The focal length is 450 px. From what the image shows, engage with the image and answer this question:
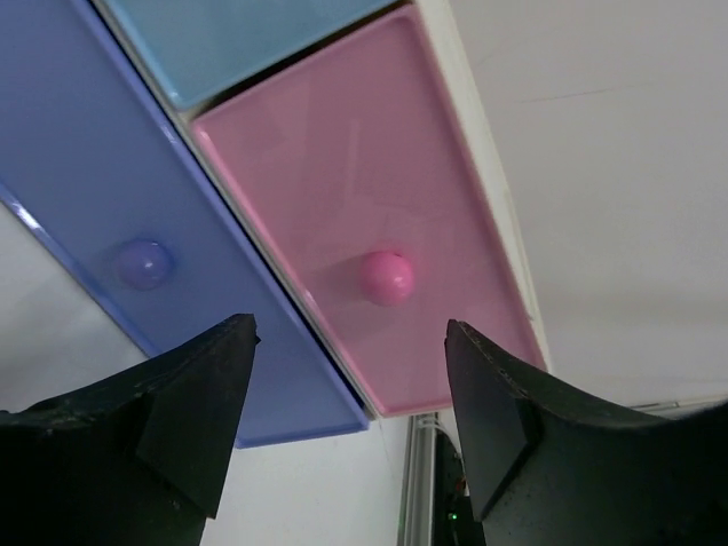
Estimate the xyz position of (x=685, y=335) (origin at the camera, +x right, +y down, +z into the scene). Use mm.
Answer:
(454, 89, 627)

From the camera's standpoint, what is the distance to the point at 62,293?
17.1cm

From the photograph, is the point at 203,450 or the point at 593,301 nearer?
the point at 203,450

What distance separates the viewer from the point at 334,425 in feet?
0.679

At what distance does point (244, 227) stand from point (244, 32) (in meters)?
0.062

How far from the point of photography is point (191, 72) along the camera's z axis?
0.129 m

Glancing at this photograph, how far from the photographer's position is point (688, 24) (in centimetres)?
43.2

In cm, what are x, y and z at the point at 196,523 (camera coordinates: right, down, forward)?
(-3.8, 5.7, 10.0)

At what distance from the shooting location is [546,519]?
6.9 cm

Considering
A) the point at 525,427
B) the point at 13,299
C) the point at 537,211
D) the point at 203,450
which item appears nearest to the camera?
the point at 525,427

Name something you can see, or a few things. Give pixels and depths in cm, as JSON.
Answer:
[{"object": "pink drawer", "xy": [342, 171], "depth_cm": 14.3}, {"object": "blue drawer", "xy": [79, 171], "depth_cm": 15.1}]

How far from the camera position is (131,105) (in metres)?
0.135

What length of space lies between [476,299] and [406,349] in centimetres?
3.7

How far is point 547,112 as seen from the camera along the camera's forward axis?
19.57 inches

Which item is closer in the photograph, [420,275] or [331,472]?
[420,275]

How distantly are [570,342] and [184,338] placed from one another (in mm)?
620

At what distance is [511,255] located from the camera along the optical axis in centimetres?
15.7

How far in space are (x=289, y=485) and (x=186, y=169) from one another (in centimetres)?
19.9
